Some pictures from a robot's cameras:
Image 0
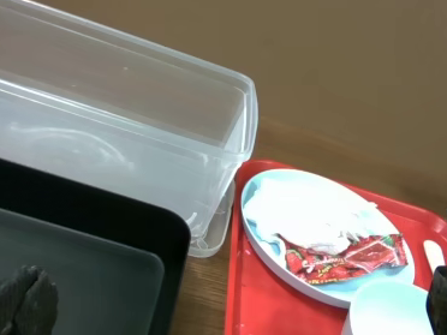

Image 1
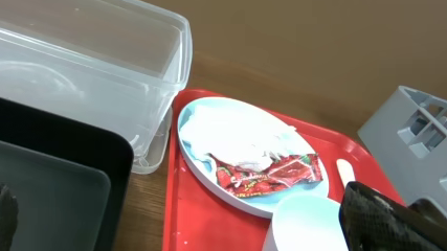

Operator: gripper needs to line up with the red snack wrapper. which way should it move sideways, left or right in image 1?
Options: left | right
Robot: right
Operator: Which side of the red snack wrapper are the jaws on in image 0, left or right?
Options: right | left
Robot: left
